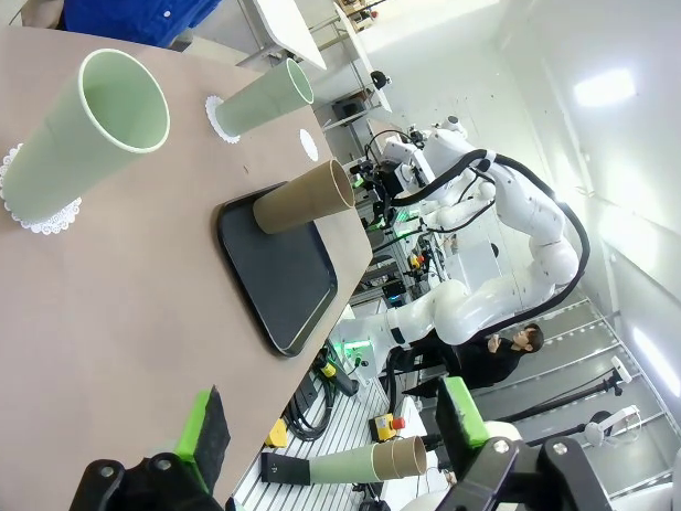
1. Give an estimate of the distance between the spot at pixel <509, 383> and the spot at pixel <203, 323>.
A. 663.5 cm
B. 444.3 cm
B. 444.3 cm
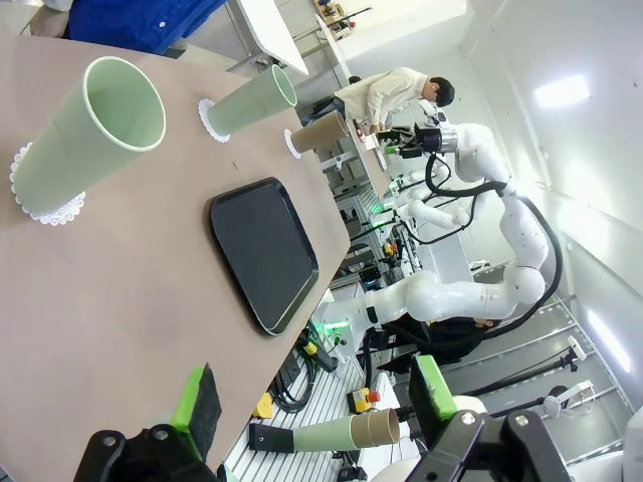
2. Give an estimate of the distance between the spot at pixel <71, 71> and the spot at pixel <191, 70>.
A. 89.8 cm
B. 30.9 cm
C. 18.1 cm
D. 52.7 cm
B. 30.9 cm
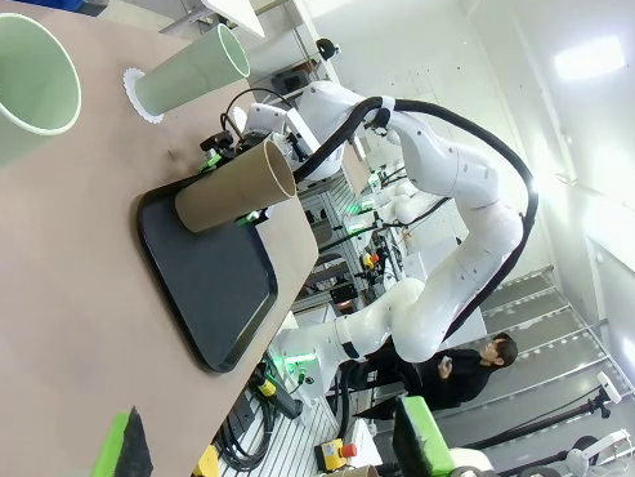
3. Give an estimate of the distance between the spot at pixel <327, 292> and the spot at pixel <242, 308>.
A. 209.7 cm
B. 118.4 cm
A. 209.7 cm
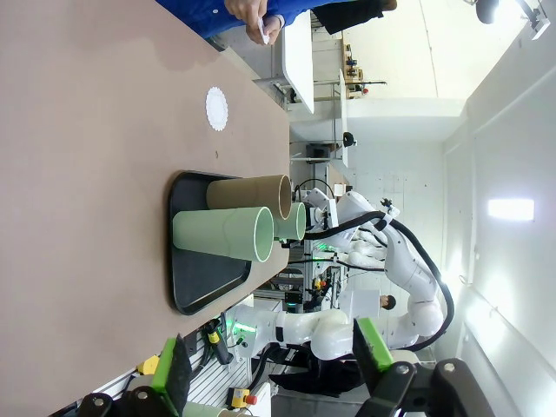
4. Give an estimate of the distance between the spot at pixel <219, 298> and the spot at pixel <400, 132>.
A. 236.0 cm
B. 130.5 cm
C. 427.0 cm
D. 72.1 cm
C. 427.0 cm
